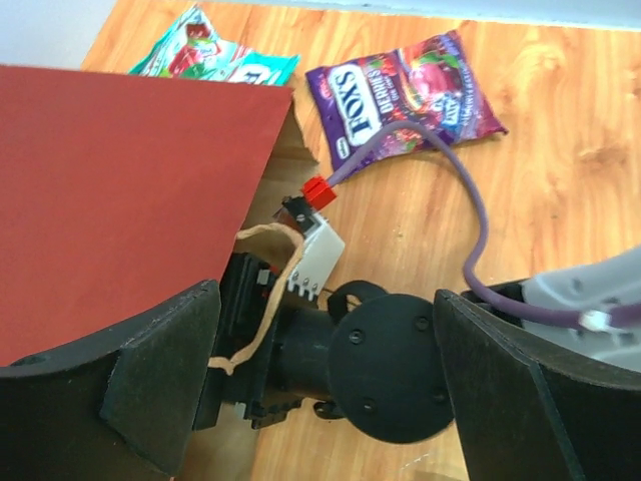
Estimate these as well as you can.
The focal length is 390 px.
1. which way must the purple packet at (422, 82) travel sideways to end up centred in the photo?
left
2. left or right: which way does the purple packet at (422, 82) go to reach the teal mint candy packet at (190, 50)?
left
